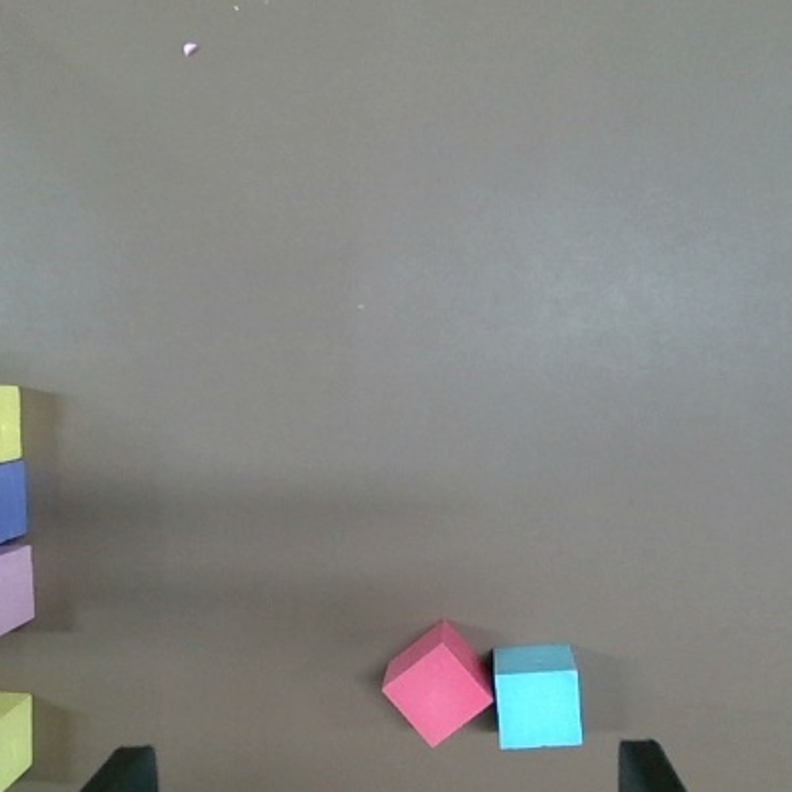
From where the picture was taken, the light blue block at 534,677 is about 57.5cm away.
To grasp the light blue block at 534,677, the gripper must open about 5.9cm.
